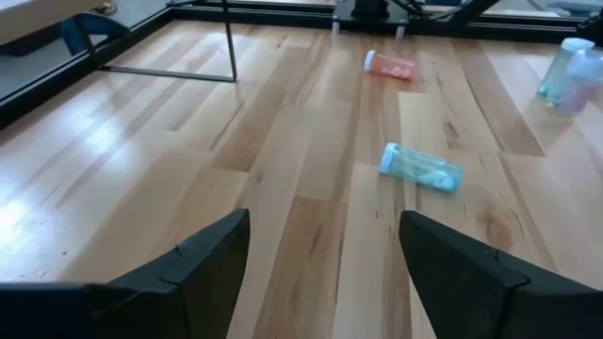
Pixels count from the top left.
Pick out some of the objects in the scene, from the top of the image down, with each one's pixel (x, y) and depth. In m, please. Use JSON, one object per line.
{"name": "clear plastic bottle", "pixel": [569, 46], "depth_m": 0.316}
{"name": "pink translucent bottle", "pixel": [374, 62], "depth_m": 0.392}
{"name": "clear plastic bottle", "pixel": [582, 78], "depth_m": 0.300}
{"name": "black metal frame", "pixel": [33, 94], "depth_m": 0.339}
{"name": "clear plastic bottle", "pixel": [437, 172], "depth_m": 0.244}

